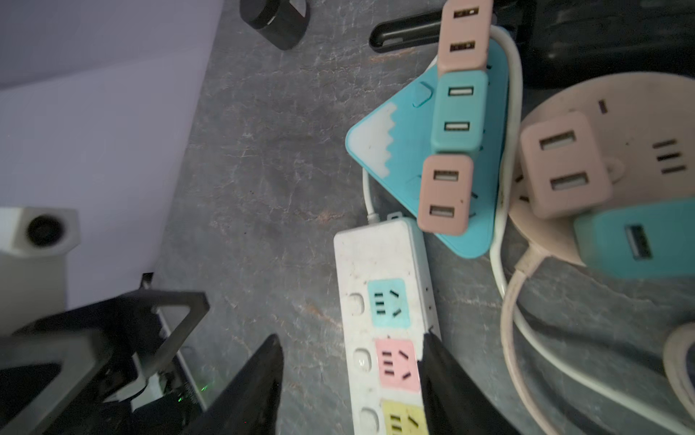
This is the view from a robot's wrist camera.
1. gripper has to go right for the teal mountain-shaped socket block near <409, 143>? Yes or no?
yes
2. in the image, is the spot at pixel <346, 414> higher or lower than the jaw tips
lower
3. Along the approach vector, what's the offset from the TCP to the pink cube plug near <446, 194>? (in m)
around 0.060 m
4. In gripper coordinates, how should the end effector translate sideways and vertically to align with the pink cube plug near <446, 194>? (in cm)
right by 5.3 cm and up by 3.8 cm
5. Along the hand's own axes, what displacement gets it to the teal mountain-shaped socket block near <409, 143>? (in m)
right by 0.046 m, up by 0.050 m and forward by 0.125 m
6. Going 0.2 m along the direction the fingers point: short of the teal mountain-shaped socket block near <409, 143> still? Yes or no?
no
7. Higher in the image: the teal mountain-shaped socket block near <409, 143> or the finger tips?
the teal mountain-shaped socket block near <409, 143>
